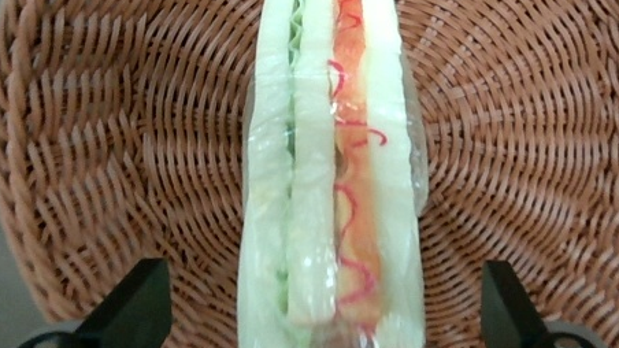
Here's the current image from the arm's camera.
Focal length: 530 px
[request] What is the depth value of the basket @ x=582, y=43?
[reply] Measured from the camera, the basket is 23.7 cm away.
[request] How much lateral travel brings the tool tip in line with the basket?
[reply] The left/right displacement of the basket relative to the tool tip is 10.8 cm to the right.
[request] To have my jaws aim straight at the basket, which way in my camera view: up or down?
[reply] Aiming the end effector at the basket requires, in the camera image, a move up.
